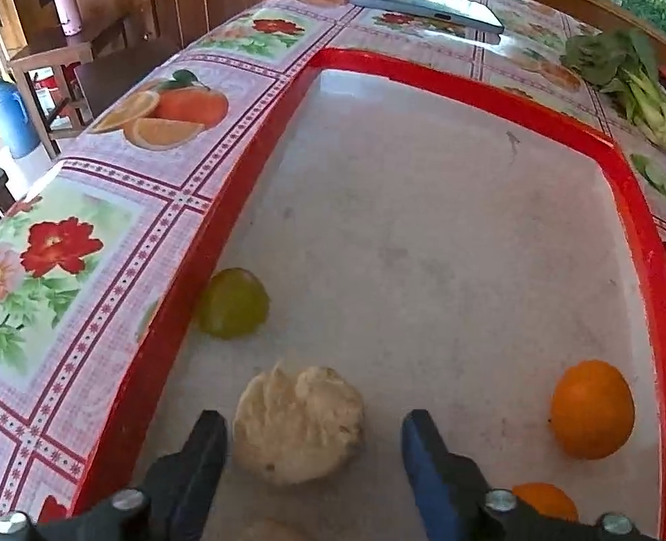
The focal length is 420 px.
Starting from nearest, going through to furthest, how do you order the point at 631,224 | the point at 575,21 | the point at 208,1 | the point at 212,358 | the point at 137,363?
the point at 137,363 < the point at 212,358 < the point at 631,224 < the point at 575,21 < the point at 208,1

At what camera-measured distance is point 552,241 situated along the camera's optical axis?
19.0cm

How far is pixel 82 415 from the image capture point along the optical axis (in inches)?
4.70

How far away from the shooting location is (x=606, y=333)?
0.162 metres

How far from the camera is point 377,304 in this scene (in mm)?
158

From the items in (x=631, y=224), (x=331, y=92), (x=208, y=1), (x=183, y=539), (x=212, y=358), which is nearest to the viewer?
(x=183, y=539)

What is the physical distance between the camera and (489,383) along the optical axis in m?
0.143

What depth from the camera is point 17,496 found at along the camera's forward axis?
3.83 inches

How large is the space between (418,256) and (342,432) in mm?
93

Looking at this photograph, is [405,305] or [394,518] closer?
[394,518]

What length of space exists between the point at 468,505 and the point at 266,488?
2.68 inches

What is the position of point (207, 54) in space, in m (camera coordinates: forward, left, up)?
(0.255, 0.085, 0.155)

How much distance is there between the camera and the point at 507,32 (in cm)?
37.4

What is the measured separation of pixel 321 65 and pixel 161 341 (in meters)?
0.186

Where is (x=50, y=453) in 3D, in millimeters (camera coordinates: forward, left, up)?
(109, 98, -61)

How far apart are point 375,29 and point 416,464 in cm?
34.4

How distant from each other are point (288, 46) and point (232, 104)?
0.296 ft

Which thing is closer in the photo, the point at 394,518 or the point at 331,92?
the point at 394,518

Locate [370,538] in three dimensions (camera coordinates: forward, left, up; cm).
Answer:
(10.8, -1.3, -8.2)

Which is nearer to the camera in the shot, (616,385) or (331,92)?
(616,385)

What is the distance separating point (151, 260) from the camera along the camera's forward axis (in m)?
0.159

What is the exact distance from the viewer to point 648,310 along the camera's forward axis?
0.159m

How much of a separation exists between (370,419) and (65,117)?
1.720 meters
